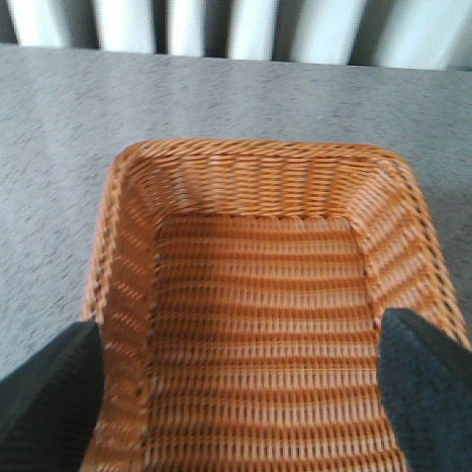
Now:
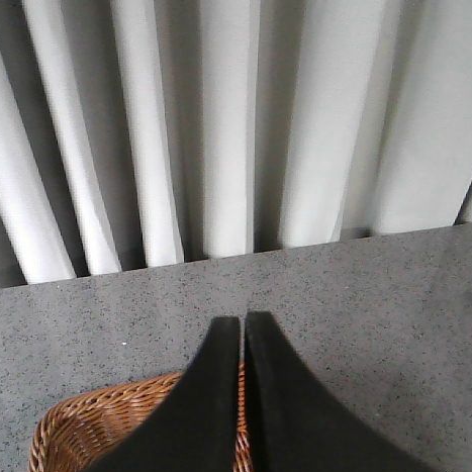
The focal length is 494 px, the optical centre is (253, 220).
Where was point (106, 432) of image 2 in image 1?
[181, 185]
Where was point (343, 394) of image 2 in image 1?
hidden
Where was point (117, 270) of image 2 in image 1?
[198, 55]
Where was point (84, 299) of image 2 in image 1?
[161, 76]
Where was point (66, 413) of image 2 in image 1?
[144, 153]
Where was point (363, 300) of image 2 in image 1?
[462, 130]
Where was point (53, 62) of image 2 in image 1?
out of view
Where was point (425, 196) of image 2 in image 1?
out of view
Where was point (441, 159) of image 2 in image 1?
out of view
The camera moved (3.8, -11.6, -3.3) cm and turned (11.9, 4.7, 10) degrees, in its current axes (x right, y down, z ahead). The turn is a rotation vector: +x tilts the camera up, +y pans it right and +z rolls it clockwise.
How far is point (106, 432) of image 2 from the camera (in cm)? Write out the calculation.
Same point in image 1: (181, 185)
Lens distortion: small
With the camera's turn undone = (181, 185) rotated by (-11.9, -4.7, -10) degrees = (142, 305)
Disparity in y = 305 − 432 = -127 px
Pixels from centre = 305 − 220 = 85 px
Depth = (focal length × move down − pixels from centre × move ahead) ÷ disparity = (494 × (-11.6) − 85 × (-3.3)) ÷ (-127) = (-5730.4 − (-280.5)) ÷ (-127) = -5449.9 ÷ (-127) = 42.9 cm
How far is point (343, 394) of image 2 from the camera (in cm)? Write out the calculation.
Same point in image 1: hidden, so can't triangulate
Estimated depth ≈ 51.3 cm
